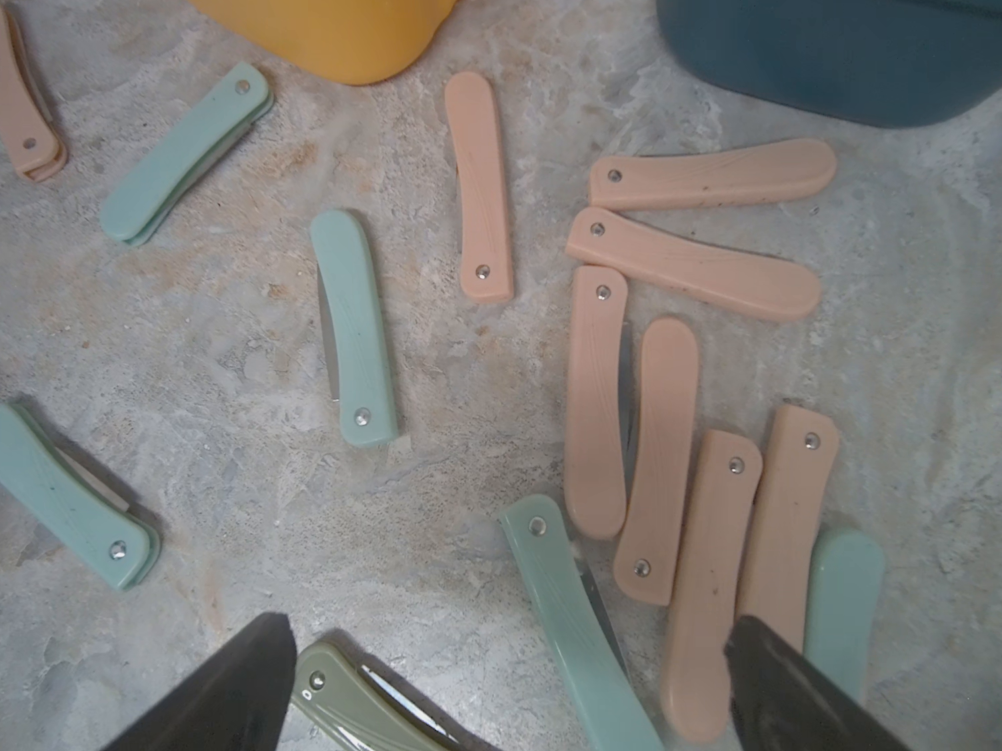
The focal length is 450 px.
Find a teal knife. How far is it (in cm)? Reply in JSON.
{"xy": [237, 102], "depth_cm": 21.4}
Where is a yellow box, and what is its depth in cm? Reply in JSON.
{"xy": [348, 13], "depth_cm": 17.4}
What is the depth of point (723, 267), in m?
0.180
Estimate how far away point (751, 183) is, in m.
0.185
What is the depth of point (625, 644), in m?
0.167
